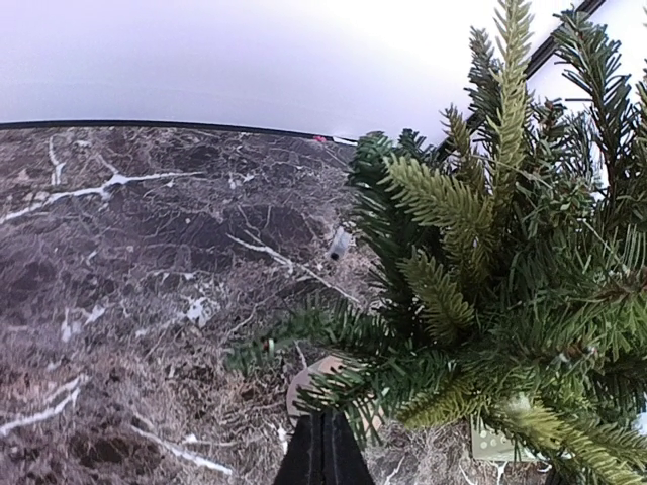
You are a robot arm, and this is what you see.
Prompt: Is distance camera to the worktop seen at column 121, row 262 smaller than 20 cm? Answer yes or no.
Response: no

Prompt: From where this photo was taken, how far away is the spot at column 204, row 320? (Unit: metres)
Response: 0.290 m

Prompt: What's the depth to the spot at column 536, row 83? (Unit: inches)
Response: 26.6 in

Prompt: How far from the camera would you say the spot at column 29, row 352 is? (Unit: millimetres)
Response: 189 mm

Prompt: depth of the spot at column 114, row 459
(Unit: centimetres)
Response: 18.5 cm

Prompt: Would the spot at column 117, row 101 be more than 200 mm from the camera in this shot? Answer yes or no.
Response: yes

